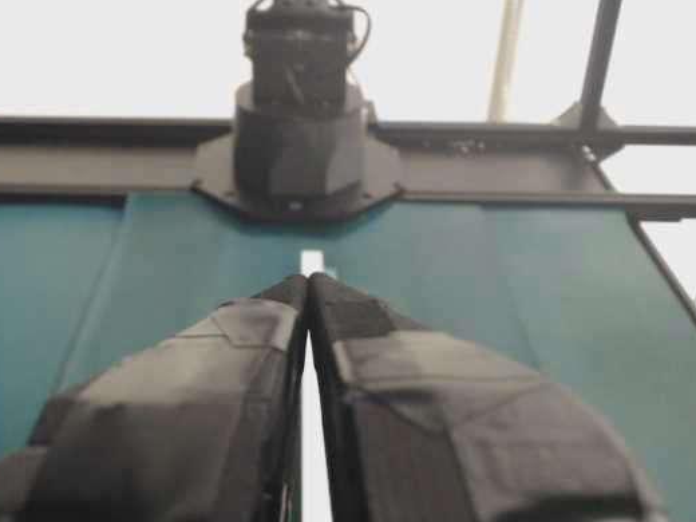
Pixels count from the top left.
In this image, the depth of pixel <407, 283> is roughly 652 mm.
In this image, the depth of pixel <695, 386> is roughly 563 mm.
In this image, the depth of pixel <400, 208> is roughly 762 mm.
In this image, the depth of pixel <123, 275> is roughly 642 mm.
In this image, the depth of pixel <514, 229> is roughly 743 mm.
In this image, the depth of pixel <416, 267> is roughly 673 mm.
